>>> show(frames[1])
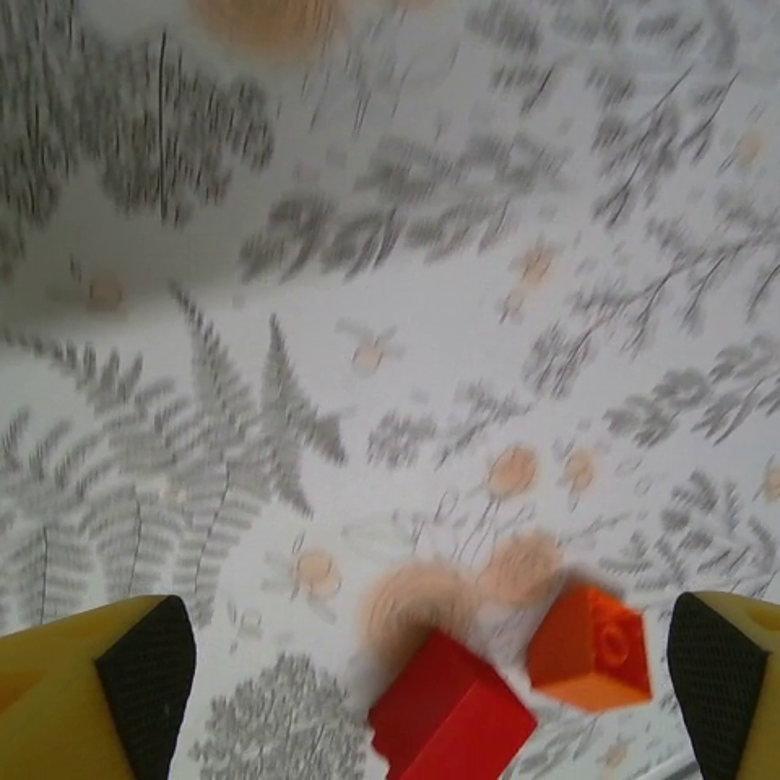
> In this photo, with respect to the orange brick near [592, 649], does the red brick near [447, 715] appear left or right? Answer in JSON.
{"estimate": "left"}
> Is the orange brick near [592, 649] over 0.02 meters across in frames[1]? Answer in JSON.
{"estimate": true}
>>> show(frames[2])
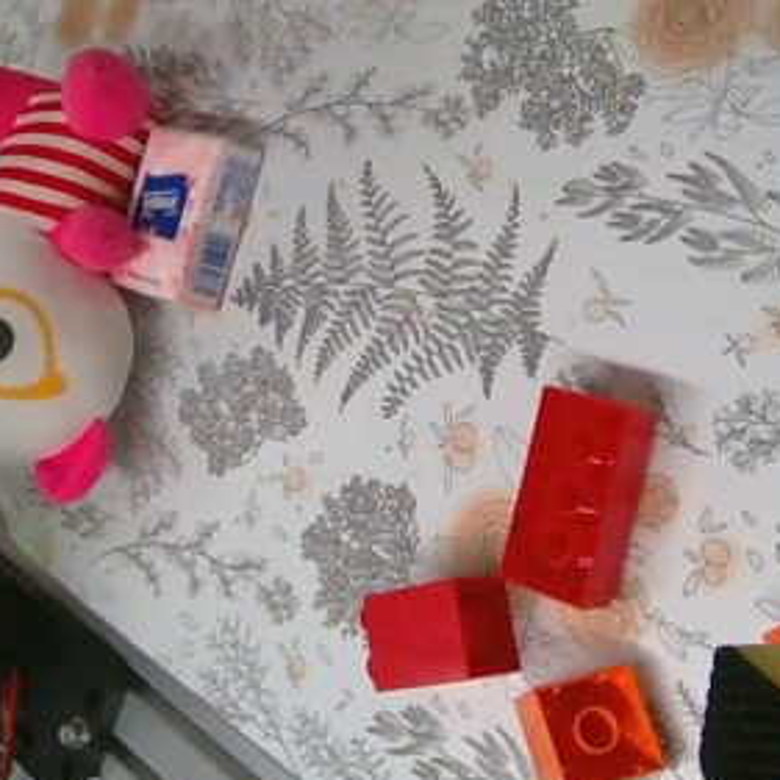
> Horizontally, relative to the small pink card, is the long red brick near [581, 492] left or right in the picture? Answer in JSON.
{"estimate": "right"}
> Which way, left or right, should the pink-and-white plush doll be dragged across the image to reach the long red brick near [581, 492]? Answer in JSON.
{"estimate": "right"}
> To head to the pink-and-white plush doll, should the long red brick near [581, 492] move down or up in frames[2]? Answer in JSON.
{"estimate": "up"}
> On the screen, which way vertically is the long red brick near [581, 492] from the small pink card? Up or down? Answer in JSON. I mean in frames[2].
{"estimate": "down"}
